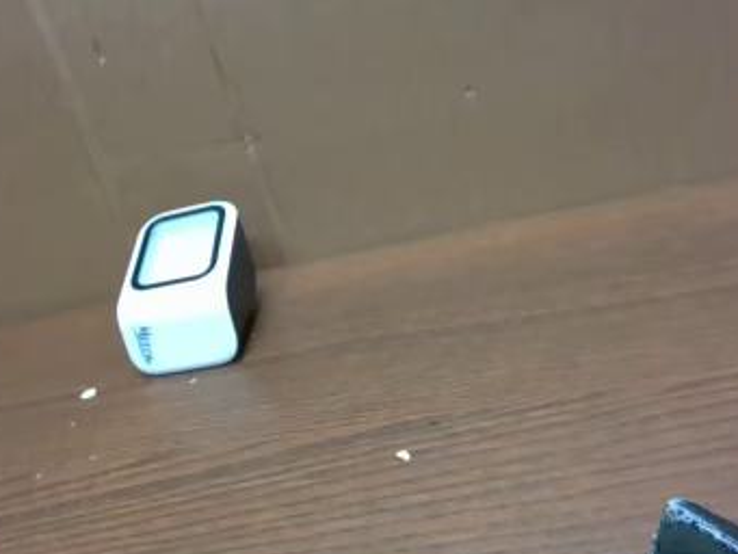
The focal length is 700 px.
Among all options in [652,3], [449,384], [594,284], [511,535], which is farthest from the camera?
[652,3]

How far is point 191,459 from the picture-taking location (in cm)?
42.7

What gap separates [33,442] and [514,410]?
33.8cm

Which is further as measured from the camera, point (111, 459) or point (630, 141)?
point (630, 141)

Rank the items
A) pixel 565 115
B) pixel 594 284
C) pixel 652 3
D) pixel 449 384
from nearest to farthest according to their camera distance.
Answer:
pixel 449 384 → pixel 594 284 → pixel 652 3 → pixel 565 115

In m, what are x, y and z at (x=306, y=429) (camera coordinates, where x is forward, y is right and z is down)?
(0.427, -0.039, 0.093)

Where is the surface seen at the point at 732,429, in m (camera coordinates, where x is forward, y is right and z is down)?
(0.350, 0.173, 0.073)

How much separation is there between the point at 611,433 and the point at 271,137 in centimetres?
38.2

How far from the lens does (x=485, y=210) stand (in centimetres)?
63.2

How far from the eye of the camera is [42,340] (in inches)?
25.37

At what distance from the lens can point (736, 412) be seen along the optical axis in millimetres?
360

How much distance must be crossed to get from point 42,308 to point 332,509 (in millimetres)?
489

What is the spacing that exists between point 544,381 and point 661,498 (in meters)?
0.10

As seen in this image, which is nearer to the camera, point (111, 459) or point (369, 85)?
point (111, 459)

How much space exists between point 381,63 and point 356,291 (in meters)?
0.19

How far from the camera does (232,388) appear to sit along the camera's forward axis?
491 millimetres

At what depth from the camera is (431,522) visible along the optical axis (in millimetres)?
339

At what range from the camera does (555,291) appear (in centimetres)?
50.3

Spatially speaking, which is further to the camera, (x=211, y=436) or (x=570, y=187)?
(x=570, y=187)

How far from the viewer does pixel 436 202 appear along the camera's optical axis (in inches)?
24.83

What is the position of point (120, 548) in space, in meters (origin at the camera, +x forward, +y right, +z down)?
(0.369, -0.135, 0.148)

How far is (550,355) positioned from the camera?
0.44 metres

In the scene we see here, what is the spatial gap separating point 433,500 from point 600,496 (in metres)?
0.08
